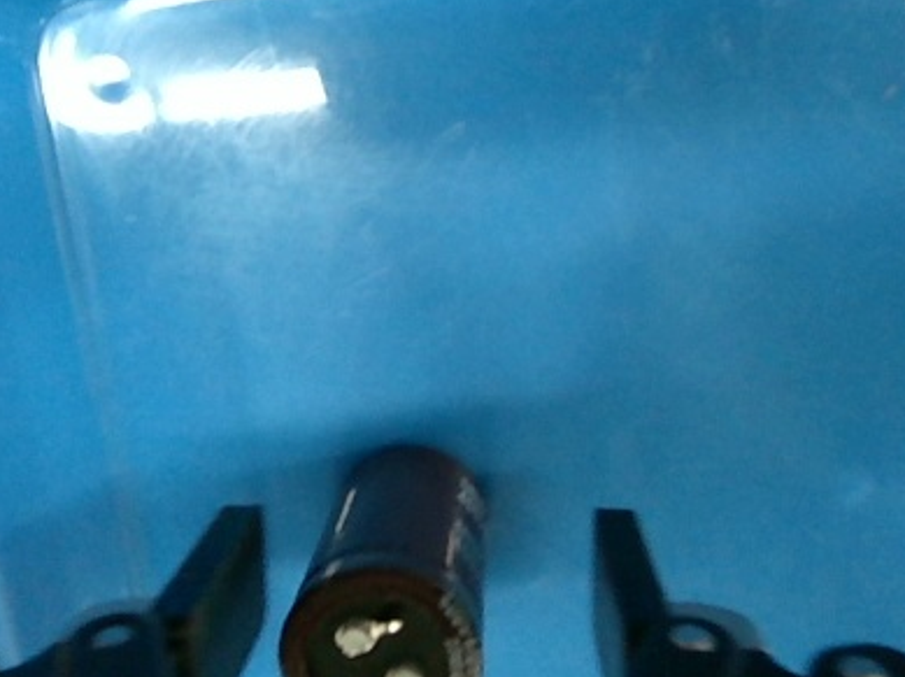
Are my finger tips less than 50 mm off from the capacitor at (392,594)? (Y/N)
Y.
